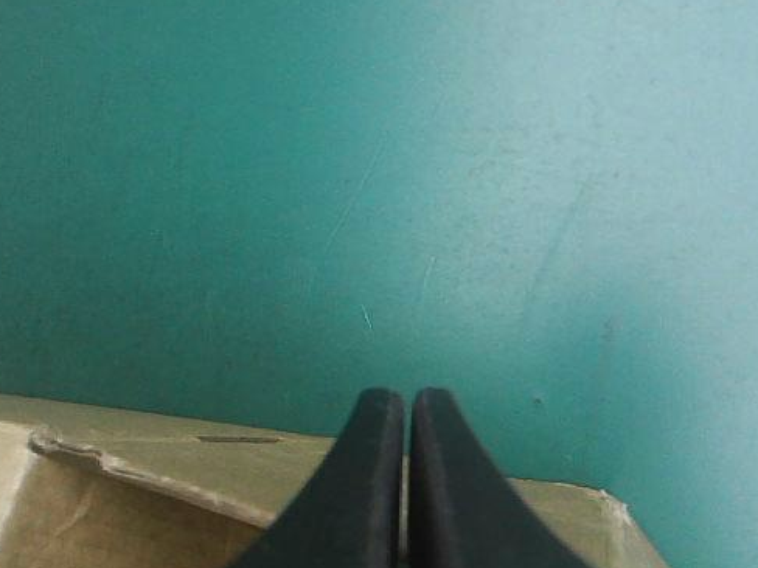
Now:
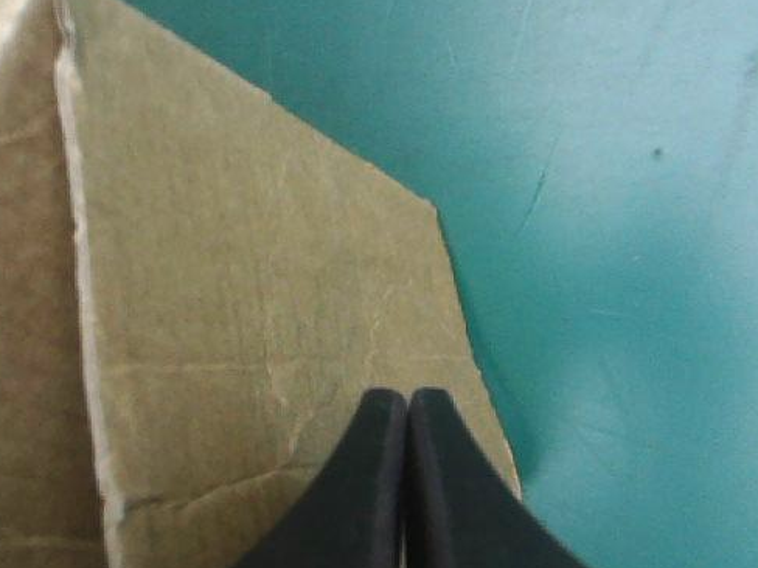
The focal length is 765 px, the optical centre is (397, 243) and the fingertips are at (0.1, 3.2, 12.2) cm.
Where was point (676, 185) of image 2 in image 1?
[554, 429]
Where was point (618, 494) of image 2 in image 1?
out of view
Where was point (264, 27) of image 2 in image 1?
[205, 287]
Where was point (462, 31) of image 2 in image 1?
[373, 296]
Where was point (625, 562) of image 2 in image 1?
out of view
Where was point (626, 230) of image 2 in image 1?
[517, 468]
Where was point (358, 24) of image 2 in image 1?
[285, 287]
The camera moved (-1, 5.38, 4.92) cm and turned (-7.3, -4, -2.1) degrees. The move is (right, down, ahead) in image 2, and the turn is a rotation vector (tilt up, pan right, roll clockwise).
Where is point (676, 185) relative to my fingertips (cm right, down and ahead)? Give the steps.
In image 1: (554, 429)
Lens distortion: small
Corrected for the turn = (554, 429) rotated by (7.3, 4, 2.1) degrees = (601, 337)
Parallax in y = 337 − 185 = 152 px
Pixels from centre = 337 − 243 = 94 px
Depth = (focal length × move down − pixels from centre × move ahead) ÷ parallax = (765 × 5.38 − 94 × 4.92) ÷ 152 = (4115.7 − 462.48) ÷ 152 = 3653.22 ÷ 152 = 24.0 cm
Right of the camera = (x − centre x) × depth ÷ focal length = (676 − 397) × 24.0 ÷ 765 = 8.8 cm
Down from the camera = (y − centre y) × depth ÷ focal length = (185 − 243) × 24.0 ÷ 765 = -1.8 cm
Offset = (right, down, depth) − fingertips = (8.8, -1.8, 24.0) − (0.1, 3.2, 12.2) = (8.7, -5.0, 11.8) cm
Between the fingers? no
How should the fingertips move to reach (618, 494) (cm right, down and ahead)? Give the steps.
In image 1: out of view, so can't triangulate
Depth ≈ 25.0 cm
Right of the camera = (x − centre x) × depth ÷ focal length = (618 − 397) × 25.0 ÷ 765 = 7.2 cm
Down from the camera = (y − centre y) × depth ÷ focal length = (494 − 243) × 25.0 ÷ 765 = 8.2 cm
Offset = (right, down, depth) − fingertips = (7.2, 8.2, 25.0) − (0.1, 3.2, 12.2) = (7.1, 5.0, 12.8) cm
Between the fingers? no
